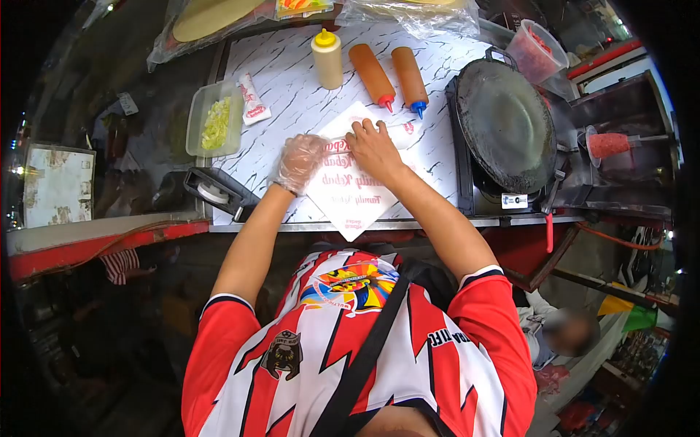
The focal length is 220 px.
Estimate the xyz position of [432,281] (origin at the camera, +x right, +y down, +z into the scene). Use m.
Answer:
(0.171, 0.121, 0.418)

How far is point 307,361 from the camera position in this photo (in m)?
0.191

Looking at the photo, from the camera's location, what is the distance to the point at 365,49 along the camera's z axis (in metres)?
0.440

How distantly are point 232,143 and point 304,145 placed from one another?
0.240m

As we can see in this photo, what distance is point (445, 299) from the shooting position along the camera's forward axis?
433mm

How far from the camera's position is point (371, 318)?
11.71 inches

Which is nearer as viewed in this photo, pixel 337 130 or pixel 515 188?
pixel 515 188

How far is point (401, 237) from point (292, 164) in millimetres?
743

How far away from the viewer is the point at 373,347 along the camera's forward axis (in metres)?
0.233

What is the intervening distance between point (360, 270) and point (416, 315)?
156 millimetres

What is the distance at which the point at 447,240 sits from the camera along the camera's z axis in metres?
0.347

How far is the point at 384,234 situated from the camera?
3.316ft

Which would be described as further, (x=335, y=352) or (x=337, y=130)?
(x=337, y=130)

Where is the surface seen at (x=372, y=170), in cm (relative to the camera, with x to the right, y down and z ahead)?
(4.9, -10.0, 43.2)

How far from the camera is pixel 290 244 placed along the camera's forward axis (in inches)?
60.41

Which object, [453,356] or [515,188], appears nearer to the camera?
[453,356]

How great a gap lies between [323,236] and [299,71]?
0.775 m

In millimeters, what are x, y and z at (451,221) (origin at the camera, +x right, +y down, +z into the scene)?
(175, 0, 349)

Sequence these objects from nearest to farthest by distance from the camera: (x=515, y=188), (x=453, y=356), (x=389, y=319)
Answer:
(x=453, y=356) → (x=389, y=319) → (x=515, y=188)

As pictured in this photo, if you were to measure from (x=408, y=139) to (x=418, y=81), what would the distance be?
0.521 ft

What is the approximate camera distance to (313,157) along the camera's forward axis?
44.3 centimetres

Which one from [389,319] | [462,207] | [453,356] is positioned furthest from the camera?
[462,207]

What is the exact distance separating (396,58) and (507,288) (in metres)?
0.570
